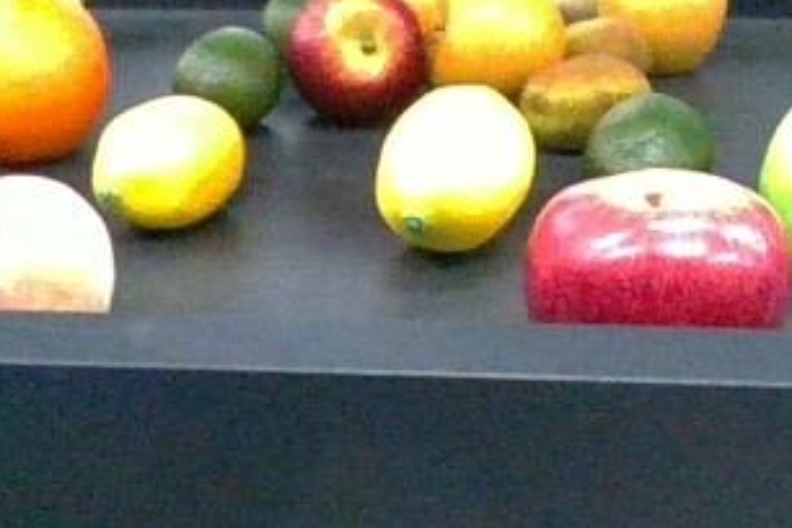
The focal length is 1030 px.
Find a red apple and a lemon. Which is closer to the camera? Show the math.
Red apple: at (663, 247), depth ≈ 29.3 cm
Lemon: at (169, 161), depth ≈ 44.9 cm
Comparison: 29.3 < 44.9
Closer to the camera: red apple
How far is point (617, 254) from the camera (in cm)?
29.7
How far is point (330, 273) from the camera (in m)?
0.43
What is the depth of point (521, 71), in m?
0.58
